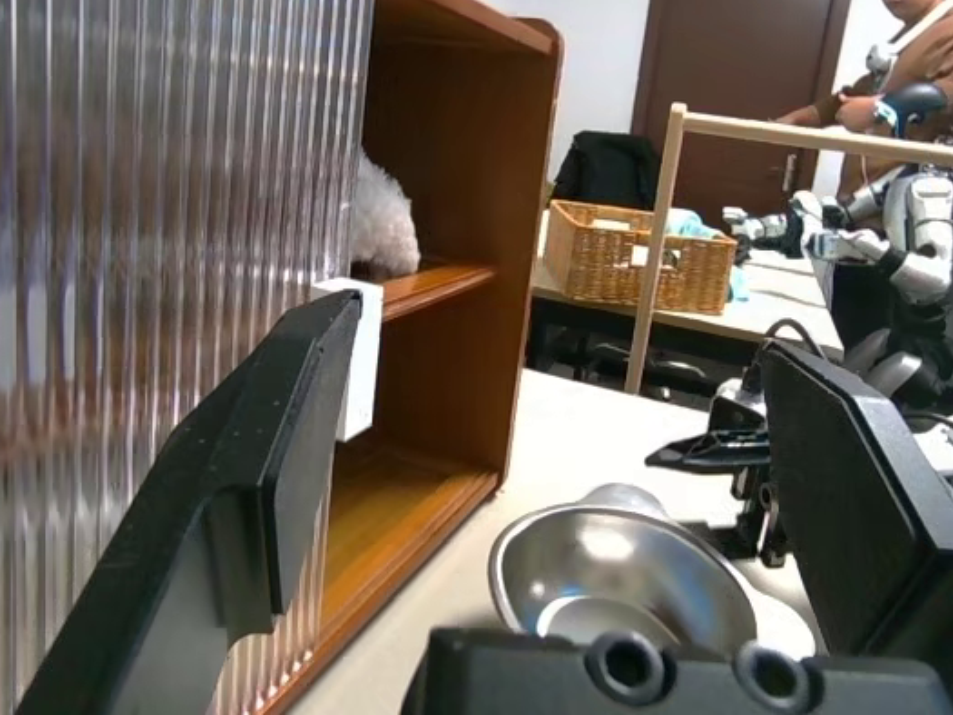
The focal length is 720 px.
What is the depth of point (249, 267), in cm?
25.7
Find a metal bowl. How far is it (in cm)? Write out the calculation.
Pixel: (579, 570)
Edges: (491, 565), (745, 587)
Apparent size = √((745 − 491)² + (587 − 565)²) = 255 px
True size ≈ 14.0 cm
Distance from the camera = focal length × true size ÷ apparent size = 720 × 14.0 ÷ 255 = 39.5 cm
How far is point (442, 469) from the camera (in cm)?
55.8
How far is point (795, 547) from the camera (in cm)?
9.8
